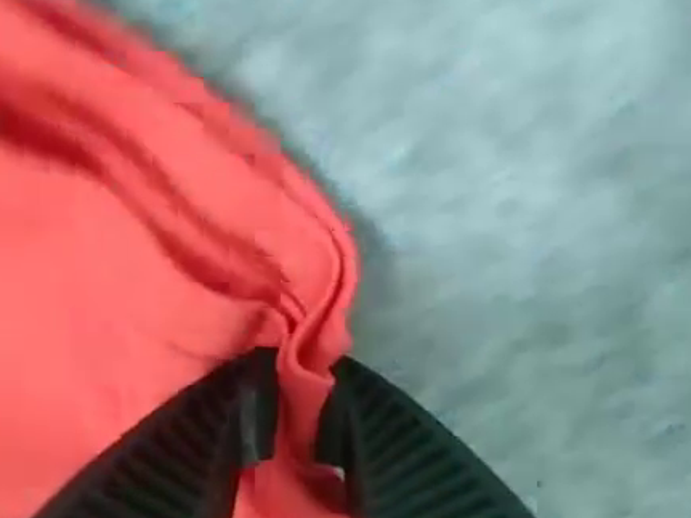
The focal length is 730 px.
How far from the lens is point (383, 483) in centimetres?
9.9

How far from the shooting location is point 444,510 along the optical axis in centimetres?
9.4

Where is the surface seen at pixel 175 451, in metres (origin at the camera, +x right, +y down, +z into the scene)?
(-0.024, 0.027, 0.104)

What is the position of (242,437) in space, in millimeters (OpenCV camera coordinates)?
(-17, 29, 118)

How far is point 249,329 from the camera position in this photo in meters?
0.141

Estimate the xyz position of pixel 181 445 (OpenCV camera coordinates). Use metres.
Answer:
(-0.024, 0.027, 0.105)

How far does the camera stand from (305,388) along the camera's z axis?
12.9cm

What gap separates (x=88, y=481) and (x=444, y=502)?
1.81 inches

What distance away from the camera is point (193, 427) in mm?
109

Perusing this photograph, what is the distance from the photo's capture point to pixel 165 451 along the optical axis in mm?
103

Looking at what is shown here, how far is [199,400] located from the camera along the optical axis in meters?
0.116

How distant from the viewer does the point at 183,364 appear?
14.5 centimetres

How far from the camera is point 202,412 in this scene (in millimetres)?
113
